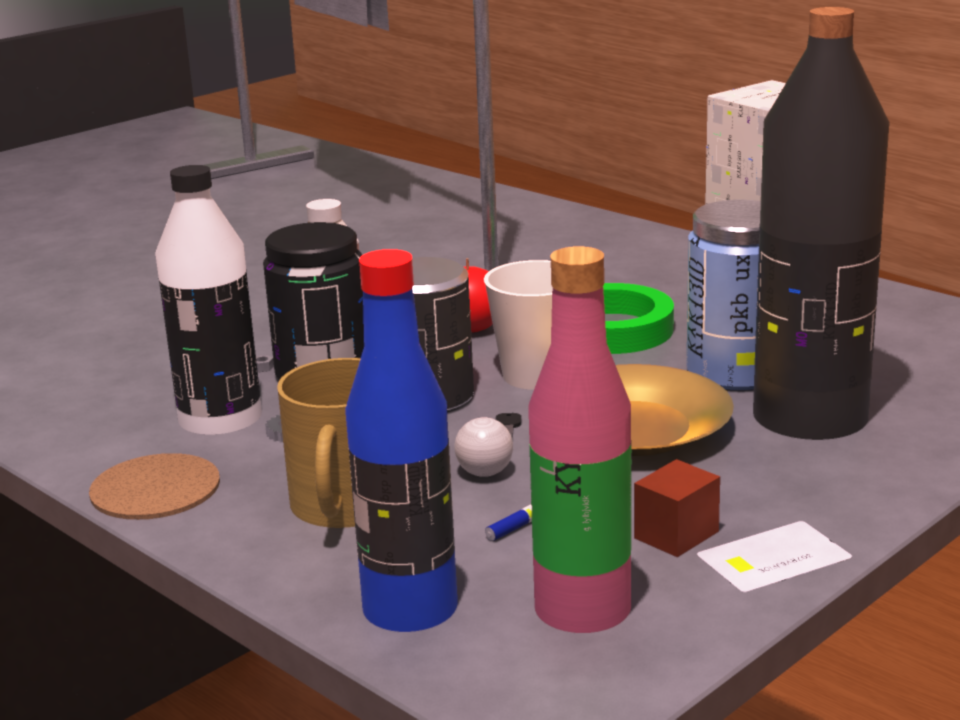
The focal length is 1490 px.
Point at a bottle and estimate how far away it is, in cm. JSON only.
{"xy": [580, 459], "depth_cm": 85.2}
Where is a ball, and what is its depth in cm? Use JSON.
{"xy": [483, 447], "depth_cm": 106.2}
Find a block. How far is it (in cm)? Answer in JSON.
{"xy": [676, 507], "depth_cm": 95.9}
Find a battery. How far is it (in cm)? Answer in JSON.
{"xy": [509, 524], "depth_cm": 100.5}
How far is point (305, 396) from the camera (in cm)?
106.2
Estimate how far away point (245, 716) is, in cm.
237.4
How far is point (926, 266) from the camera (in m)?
3.959
